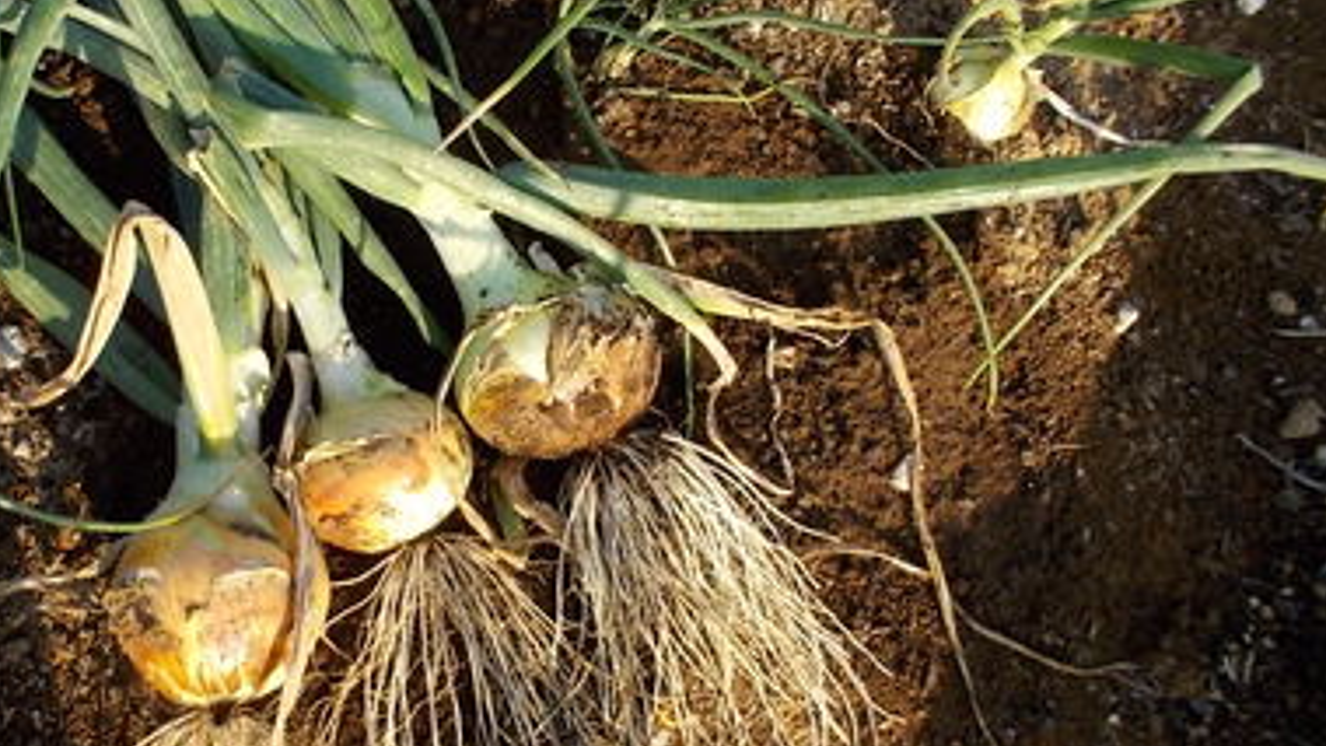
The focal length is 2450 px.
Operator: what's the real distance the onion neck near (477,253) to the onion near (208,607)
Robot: ~159 mm
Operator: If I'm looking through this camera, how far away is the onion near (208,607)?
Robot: ~810 mm
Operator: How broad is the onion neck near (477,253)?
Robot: ~23 mm
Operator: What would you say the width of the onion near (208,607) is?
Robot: ~75 mm
